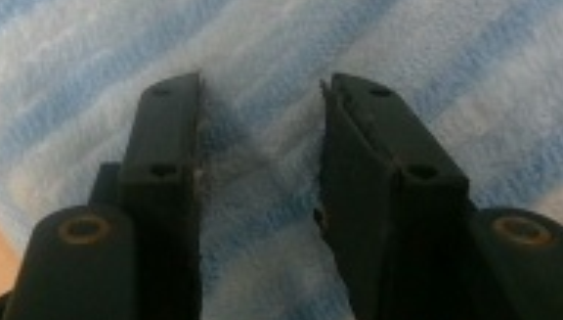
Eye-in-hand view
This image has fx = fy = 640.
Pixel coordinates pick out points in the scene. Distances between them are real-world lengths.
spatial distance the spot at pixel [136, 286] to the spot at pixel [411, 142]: 1.5 inches
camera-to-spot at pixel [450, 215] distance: 3.0 inches
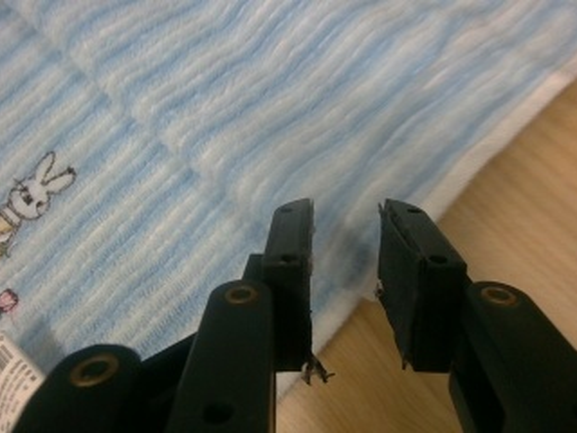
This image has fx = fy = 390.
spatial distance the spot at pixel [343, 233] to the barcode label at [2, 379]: 4.8 inches
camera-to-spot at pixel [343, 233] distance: 5.4 inches
